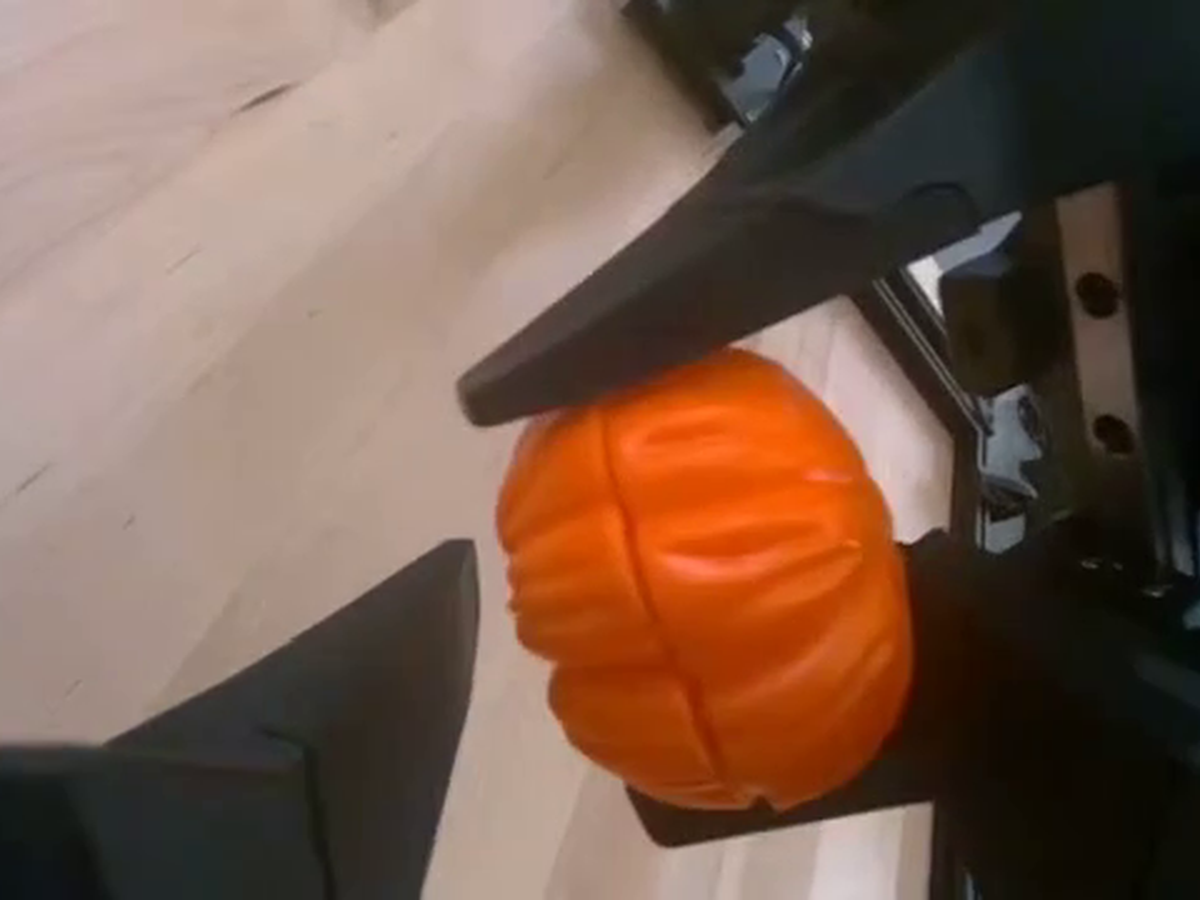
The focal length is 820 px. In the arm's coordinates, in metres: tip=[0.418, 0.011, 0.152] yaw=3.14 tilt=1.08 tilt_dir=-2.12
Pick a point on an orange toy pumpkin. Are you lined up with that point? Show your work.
Orange toy pumpkin: at (706, 581)
Going straight down, the gripper lands at: (176, 729)
Gap right in the image ≈ -0.018 m (measured parallel to the ground, though from here the point appears right of the landing spot)
Gap up in the image ≈ -0.009 m (measured parallel to the ground, though from here the point appears above the landing spot)
Image right, in the arm's axes = (cos(yaw), sin(yaw)) = (cos(3.14), sin(3.14)) = (-1.000, 0.002)
Image up, in the arm's axes = (-sin(yaw), cos(yaw)) = (-0.002, -1.000)
Move = gap right * image right + gap up * image up = -0.018 * (-1.000, 0.002) + (-0.009) * (-0.002, -1.000) = (0.018, 0.009) m
Goal = tip + move = (0.418, 0.011) + (0.018, 0.009) = (0.436, 0.020) m
Distance to move = sqrt(0.018^2 + 0.009^2) = 0.02012 m
Lined up (within 0.02 m)? 0.02012 >= 0.02, so no
